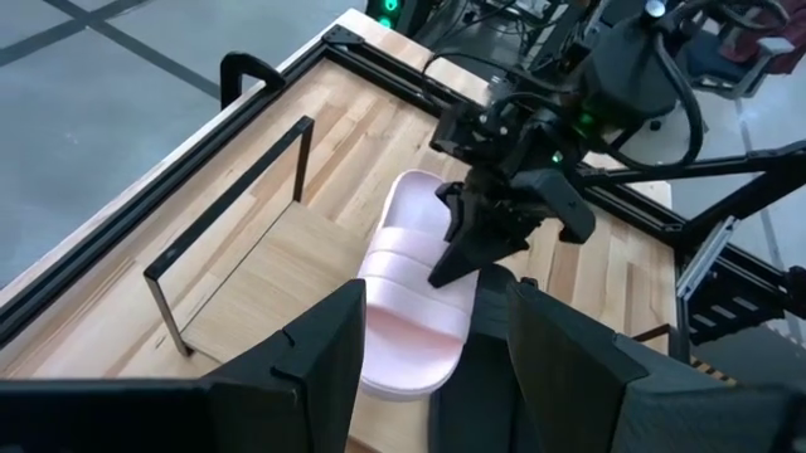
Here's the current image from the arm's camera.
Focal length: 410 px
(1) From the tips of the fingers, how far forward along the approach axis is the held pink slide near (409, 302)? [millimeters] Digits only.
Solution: 195
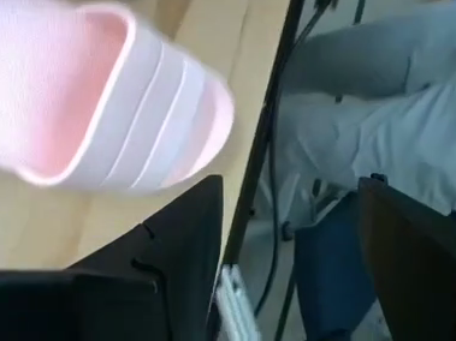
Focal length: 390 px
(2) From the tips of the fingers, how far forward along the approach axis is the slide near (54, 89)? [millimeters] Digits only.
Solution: 104
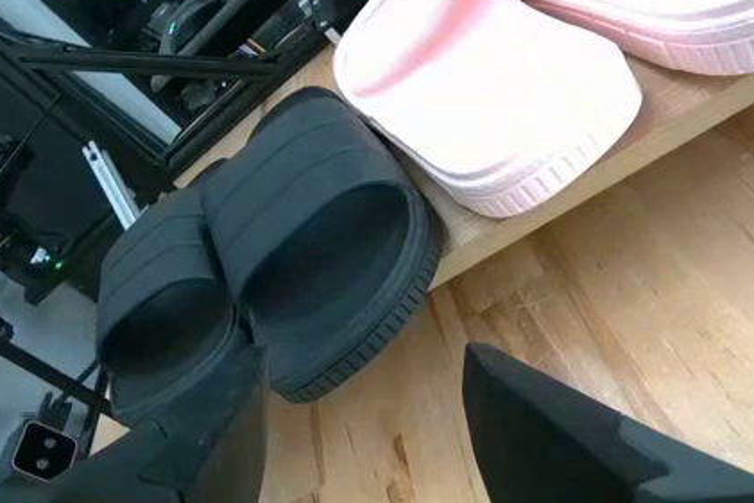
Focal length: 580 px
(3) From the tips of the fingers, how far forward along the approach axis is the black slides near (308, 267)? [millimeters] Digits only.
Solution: 133
